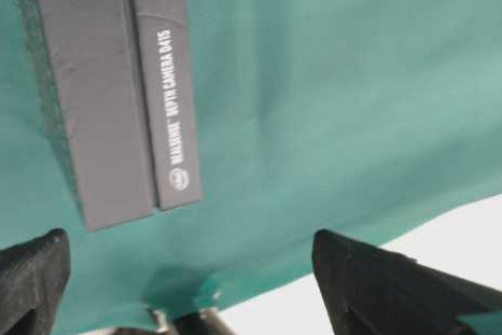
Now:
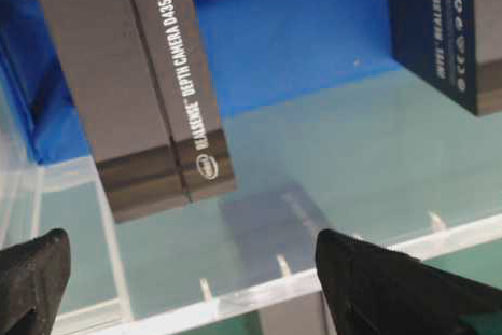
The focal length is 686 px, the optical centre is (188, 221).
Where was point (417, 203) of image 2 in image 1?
out of view
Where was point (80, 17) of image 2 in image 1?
out of view
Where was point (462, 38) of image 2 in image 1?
out of view
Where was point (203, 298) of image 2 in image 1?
out of view
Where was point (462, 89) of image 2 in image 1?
out of view
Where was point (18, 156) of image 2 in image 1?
out of view
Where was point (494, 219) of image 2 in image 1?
out of view
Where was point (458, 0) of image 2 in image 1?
out of view
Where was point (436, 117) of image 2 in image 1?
out of view
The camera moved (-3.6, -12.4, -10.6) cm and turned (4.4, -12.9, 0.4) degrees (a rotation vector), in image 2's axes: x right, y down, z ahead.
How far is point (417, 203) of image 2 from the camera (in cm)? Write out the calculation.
Match in image 1: out of view, so can't triangulate
Depth ≈ 27.9 cm
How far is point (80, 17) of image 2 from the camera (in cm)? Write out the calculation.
Match in image 1: out of view, so can't triangulate
Depth ≈ 24.0 cm
